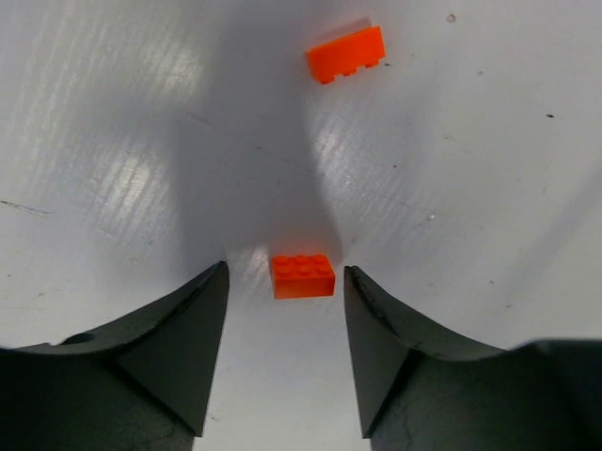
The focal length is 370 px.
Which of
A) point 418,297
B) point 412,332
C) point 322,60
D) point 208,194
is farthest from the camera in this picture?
point 418,297

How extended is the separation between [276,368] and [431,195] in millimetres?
111

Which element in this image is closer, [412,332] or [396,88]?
[412,332]

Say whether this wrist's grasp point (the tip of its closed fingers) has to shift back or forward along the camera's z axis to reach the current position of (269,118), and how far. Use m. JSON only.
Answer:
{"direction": "back", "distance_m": 0.022}

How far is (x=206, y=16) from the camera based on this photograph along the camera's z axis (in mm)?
110

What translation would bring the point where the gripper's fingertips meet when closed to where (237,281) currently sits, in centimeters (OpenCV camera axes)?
(-2.0, 0.5, 0.7)

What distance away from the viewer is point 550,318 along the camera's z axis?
20.0 cm

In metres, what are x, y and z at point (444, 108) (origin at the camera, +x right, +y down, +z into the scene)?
(0.054, -0.044, 0.135)

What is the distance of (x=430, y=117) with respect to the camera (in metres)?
0.136

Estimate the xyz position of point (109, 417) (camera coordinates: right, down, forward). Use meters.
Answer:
(-0.032, 0.032, 0.061)

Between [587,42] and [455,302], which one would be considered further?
[455,302]

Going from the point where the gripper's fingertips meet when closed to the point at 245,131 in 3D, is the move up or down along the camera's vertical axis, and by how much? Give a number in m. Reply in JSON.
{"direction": "up", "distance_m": 0.051}

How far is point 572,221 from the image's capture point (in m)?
0.170

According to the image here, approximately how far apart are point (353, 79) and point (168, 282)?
0.347 ft

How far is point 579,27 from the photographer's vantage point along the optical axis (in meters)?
0.130

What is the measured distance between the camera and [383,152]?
0.140 m

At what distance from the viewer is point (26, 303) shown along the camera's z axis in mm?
145

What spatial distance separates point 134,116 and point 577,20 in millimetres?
156

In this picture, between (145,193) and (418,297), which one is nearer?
(145,193)

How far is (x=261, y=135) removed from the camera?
12.9 centimetres

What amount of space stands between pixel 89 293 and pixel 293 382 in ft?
0.349

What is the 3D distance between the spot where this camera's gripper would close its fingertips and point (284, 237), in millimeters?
14

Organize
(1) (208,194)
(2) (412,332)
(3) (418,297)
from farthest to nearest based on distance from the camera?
(3) (418,297), (1) (208,194), (2) (412,332)

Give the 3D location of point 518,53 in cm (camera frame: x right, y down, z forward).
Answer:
(7.9, -6.3, 13.0)

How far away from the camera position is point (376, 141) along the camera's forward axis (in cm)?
13.7

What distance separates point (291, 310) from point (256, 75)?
10.0 cm

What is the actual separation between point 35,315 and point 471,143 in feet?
0.617
